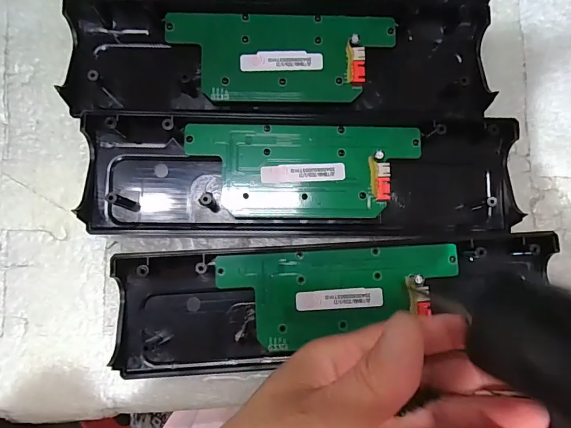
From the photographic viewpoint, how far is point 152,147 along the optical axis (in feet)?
0.752

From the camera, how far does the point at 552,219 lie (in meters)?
0.237

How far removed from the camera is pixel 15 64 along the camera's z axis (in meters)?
0.235

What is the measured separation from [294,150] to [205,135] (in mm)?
53

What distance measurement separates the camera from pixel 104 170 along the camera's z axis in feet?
0.735

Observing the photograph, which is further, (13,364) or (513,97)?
(513,97)

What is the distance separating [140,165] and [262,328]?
0.117 meters

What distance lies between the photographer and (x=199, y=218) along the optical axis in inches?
8.91

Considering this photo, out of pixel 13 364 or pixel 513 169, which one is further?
pixel 513 169

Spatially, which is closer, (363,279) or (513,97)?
(363,279)

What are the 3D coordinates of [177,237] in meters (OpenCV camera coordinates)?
(-0.064, 0.014, 0.229)

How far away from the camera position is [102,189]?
0.728ft

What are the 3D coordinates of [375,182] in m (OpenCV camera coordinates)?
(0.052, -0.018, 0.222)

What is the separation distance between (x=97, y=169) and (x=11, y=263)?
0.074 meters

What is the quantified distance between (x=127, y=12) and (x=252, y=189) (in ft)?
0.438

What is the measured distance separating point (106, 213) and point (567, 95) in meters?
0.295

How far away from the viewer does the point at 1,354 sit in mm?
217

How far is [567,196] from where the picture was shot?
23.8cm

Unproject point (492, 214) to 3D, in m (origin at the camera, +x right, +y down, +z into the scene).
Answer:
(0.126, 0.000, 0.233)

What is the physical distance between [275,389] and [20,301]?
16.5 centimetres

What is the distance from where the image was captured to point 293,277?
21.7 centimetres
